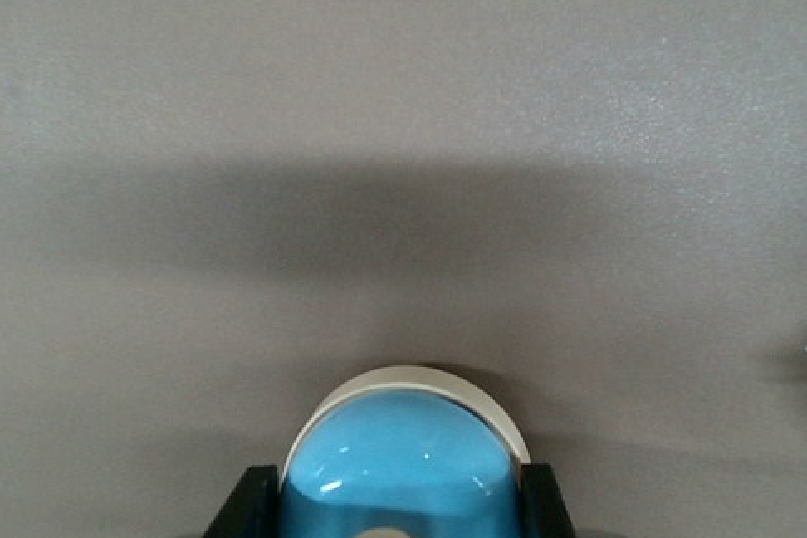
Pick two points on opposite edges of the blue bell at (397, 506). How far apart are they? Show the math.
Physical size: about 5.3 cm
Edge pixels: (280, 499), (517, 515)
Apparent size = sqrt((517 - 280)^2 + (515 - 499)^2) = 238 px
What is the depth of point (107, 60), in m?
0.173
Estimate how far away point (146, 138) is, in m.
0.174
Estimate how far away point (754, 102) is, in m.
0.152
